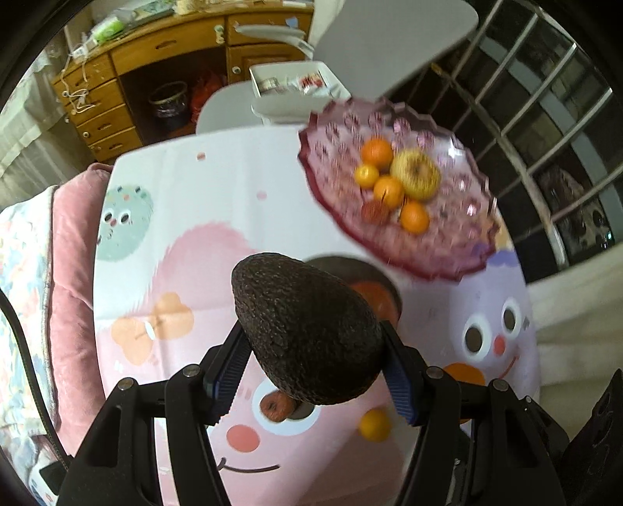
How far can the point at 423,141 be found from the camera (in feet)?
1.014

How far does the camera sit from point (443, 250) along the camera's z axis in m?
0.254

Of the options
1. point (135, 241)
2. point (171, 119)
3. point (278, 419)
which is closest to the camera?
point (278, 419)

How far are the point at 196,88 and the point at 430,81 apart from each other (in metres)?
1.157

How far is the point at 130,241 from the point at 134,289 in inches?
2.46

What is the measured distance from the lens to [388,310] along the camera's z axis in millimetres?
198

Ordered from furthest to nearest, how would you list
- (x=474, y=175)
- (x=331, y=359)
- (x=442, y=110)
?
(x=442, y=110)
(x=474, y=175)
(x=331, y=359)

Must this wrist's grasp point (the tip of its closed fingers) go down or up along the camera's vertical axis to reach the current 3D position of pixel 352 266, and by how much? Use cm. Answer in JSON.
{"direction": "up", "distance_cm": 3.3}

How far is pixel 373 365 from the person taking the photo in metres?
0.092

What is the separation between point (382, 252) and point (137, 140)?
1.324 meters

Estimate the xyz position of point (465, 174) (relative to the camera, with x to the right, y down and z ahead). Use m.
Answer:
(0.234, -0.136, 0.290)

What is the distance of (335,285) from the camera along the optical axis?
99 mm

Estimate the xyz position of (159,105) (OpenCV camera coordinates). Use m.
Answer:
(-0.802, -0.848, 0.878)

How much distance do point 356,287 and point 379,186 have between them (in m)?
0.137

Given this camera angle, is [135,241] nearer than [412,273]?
No

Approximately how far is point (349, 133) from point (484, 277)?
292 millimetres

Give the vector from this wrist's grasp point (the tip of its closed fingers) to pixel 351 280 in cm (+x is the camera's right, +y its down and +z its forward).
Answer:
(4.1, -1.8, 10.3)

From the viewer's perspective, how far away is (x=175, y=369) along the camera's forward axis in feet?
0.667

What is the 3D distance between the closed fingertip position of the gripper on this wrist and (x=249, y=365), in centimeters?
12.6

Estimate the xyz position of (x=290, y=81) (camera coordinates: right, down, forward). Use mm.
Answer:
(-66, -600, 621)

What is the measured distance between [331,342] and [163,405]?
2.61 inches

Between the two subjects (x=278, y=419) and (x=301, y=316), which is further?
(x=278, y=419)

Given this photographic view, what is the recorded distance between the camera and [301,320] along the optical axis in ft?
0.279

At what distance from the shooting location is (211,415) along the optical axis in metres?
0.064

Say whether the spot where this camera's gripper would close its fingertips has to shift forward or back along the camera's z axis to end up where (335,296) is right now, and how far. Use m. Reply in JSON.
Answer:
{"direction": "back", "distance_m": 0.037}

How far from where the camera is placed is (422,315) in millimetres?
263

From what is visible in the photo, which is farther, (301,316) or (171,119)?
(171,119)
